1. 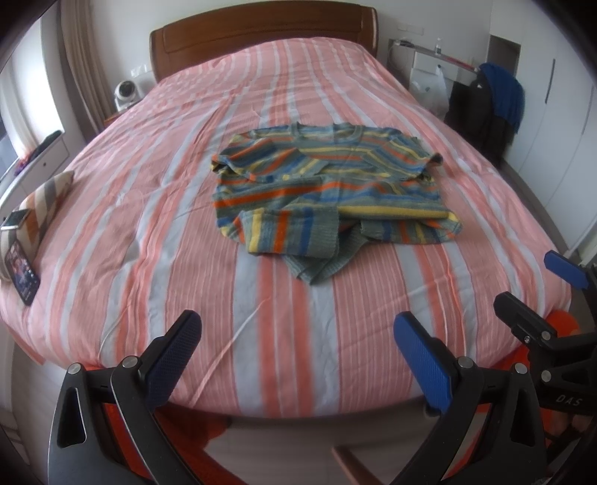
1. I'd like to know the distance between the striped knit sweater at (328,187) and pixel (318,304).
15.7 cm
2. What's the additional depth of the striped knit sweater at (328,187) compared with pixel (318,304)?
7.2 cm
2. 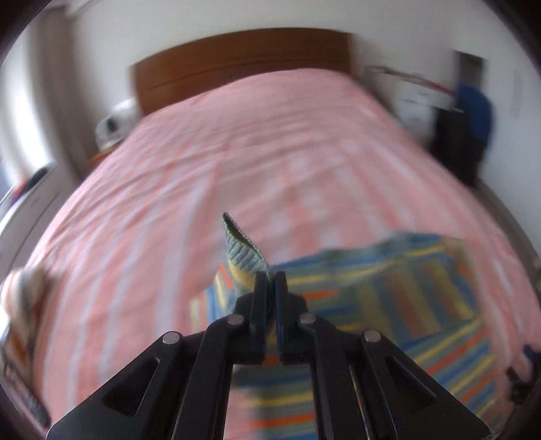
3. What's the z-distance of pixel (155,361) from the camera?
5.4 cm
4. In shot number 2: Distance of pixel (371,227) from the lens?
35.0 cm
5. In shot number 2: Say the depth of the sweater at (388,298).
24.8 cm
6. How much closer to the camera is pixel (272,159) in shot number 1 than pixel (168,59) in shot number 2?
64.0 cm
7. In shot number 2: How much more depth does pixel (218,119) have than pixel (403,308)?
71.5 cm
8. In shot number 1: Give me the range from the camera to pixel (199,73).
115.1 cm
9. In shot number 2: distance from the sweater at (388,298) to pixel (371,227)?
14.2 cm
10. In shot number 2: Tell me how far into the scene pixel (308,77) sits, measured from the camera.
103.5 cm
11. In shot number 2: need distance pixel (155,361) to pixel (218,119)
108.5 cm
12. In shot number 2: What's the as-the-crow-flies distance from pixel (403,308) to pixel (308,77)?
130.1 cm
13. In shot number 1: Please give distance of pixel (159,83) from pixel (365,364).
200.7 cm
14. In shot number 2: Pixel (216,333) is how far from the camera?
7.0 cm
